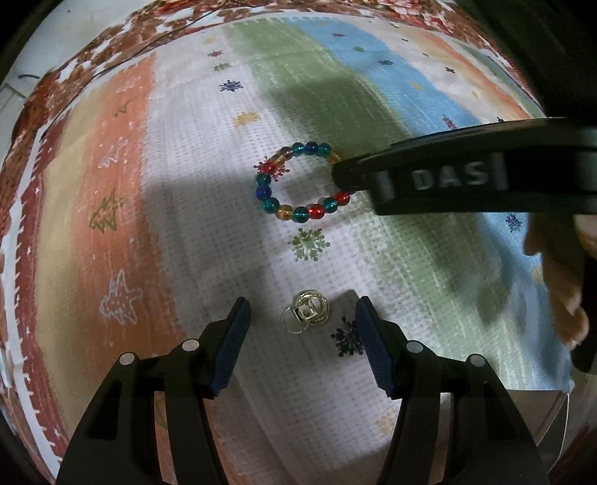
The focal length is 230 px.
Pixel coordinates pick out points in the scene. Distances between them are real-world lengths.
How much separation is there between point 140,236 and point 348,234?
13.5 centimetres

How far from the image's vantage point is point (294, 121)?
162 millimetres

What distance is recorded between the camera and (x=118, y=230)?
0.125 metres

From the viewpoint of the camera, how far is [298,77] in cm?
18.5

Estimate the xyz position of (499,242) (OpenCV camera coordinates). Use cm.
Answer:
(16.5, -0.4, 13.9)

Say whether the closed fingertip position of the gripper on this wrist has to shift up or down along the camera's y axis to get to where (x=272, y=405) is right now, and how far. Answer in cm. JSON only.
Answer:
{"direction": "down", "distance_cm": 4.9}

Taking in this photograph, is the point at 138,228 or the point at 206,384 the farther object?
the point at 138,228

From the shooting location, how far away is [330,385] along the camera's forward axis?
4.12 inches

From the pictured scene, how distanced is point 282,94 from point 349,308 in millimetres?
183

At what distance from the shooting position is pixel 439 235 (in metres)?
0.137

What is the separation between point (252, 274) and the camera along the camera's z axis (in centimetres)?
12.3

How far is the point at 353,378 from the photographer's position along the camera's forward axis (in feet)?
0.349

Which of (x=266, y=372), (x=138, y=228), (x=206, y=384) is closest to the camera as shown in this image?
(x=206, y=384)

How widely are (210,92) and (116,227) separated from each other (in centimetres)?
15.1

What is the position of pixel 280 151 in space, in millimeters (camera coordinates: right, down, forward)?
(-15, -67, 151)

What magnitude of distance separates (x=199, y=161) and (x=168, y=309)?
103 mm

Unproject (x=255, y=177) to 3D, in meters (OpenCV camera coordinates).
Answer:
(-0.030, -0.045, 0.143)

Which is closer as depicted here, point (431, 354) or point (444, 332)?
point (431, 354)

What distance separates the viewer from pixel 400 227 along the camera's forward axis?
0.137 meters

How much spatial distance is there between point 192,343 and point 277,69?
0.835ft

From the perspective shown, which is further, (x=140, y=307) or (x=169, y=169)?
(x=169, y=169)

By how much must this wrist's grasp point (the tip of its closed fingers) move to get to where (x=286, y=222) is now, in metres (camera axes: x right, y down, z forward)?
(-0.009, -0.049, 0.003)

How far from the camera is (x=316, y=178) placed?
14.6 cm

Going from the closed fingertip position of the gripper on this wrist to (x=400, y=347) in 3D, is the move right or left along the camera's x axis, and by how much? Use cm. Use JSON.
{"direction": "right", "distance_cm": 3.8}

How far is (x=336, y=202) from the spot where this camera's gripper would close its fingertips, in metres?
0.066

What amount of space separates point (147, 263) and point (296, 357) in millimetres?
106

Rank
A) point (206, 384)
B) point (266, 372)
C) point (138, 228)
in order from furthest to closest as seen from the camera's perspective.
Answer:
1. point (138, 228)
2. point (266, 372)
3. point (206, 384)
